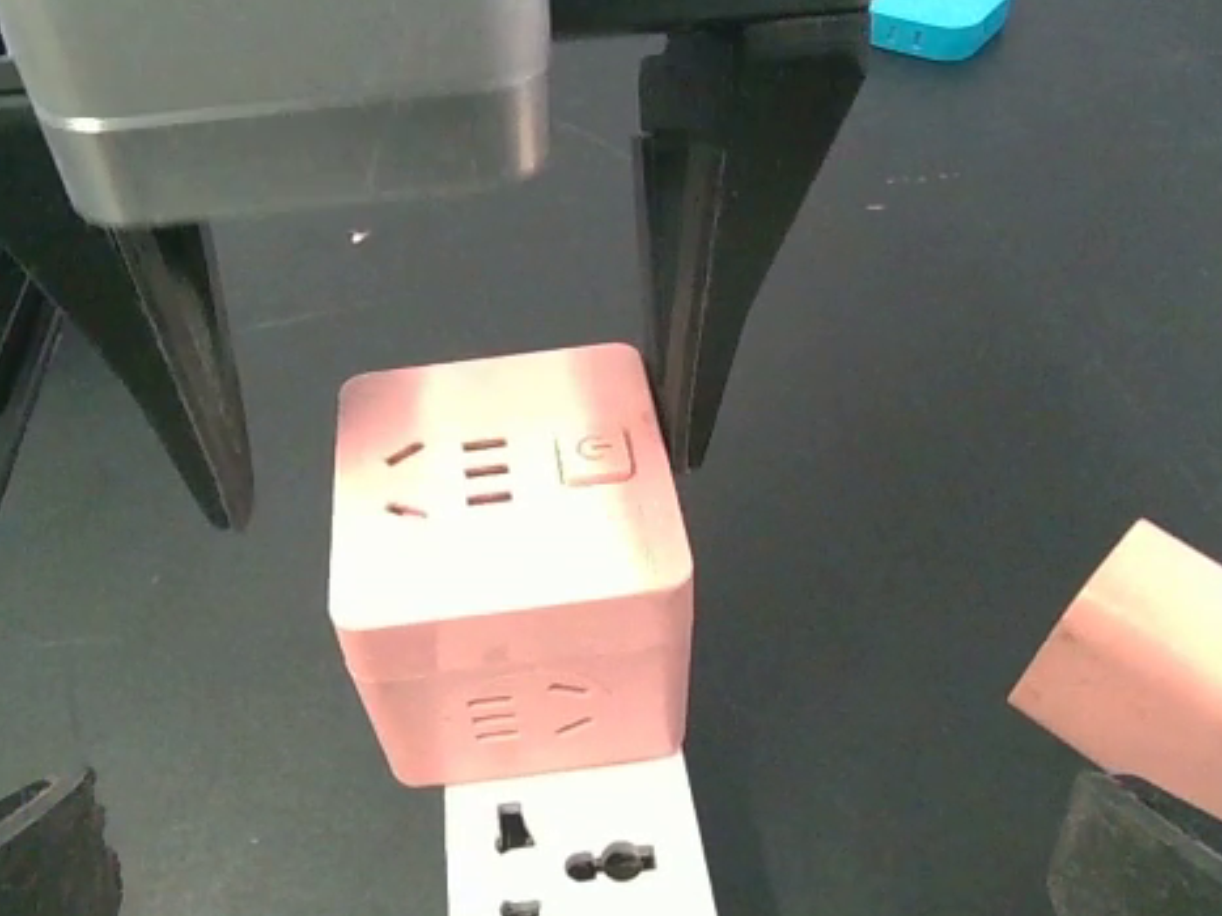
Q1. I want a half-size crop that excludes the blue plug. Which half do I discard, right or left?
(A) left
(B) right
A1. B

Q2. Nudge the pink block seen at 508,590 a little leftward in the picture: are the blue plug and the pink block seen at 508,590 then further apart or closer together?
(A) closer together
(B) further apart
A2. B

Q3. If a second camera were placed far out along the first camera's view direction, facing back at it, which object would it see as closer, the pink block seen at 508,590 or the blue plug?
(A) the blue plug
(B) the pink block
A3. A

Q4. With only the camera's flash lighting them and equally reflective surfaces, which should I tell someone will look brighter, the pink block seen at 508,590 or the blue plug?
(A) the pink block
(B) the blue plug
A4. A

